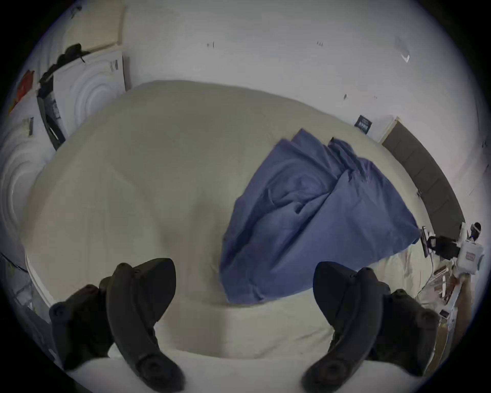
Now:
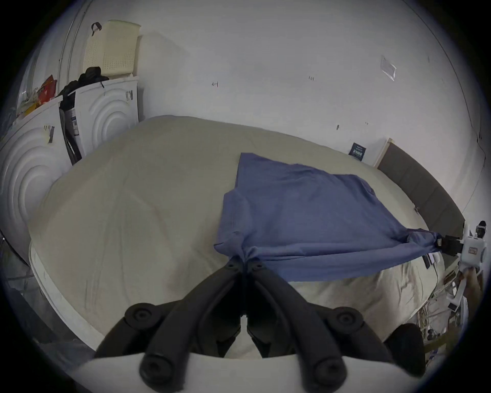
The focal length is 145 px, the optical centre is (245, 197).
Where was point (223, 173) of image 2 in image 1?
[222, 140]
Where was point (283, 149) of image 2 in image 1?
[289, 115]
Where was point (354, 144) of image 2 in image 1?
[361, 117]
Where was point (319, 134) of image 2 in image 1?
[325, 102]
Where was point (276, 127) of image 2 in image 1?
[279, 91]
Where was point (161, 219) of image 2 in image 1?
[149, 203]
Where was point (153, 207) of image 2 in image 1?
[138, 188]
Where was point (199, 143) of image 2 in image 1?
[193, 107]
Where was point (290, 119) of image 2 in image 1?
[294, 83]
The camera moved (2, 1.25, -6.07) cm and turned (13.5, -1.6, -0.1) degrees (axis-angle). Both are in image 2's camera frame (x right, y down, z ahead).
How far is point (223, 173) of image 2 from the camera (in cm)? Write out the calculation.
Match in image 1: (222, 140)
Lens distortion: small
With the camera's turn undone = (222, 140) rotated by (-13.5, 1.6, 0.1) degrees = (227, 177)
Parallax in x = 227 − 223 = 4 px, too small to triangulate
Estimated depth ≈ 40.9 cm
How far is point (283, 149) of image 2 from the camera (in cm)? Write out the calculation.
Match in image 1: (289, 115)
Lens distortion: too large to triangulate
Estimated depth ≈ 67.0 cm
